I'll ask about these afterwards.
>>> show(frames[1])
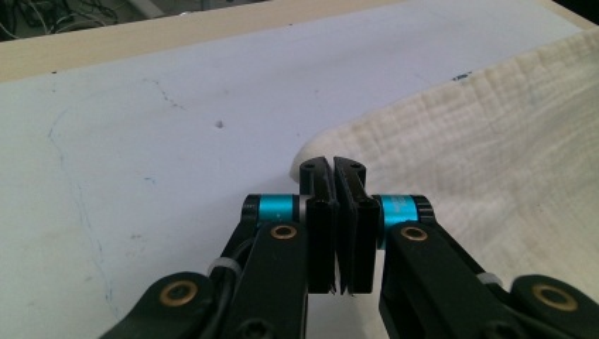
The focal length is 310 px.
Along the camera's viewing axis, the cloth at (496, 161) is 190 millimetres out.
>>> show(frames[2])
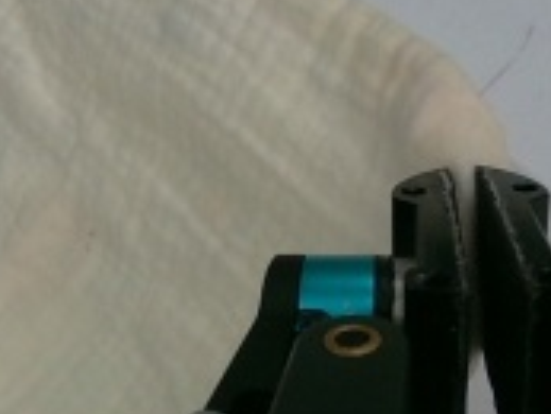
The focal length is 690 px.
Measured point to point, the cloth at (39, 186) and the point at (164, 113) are 52 millimetres apart.
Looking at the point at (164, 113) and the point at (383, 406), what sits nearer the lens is the point at (383, 406).
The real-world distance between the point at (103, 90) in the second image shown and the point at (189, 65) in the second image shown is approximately 34 millimetres.
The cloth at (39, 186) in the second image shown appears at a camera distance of 242 millimetres.
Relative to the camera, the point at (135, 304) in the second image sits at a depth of 206 millimetres.
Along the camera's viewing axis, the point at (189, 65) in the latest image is 219 millimetres out.
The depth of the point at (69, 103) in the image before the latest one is 201 millimetres.
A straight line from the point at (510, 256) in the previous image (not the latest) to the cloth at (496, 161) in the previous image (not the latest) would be 58 millimetres long.
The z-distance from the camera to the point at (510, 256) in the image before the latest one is 185 millimetres.
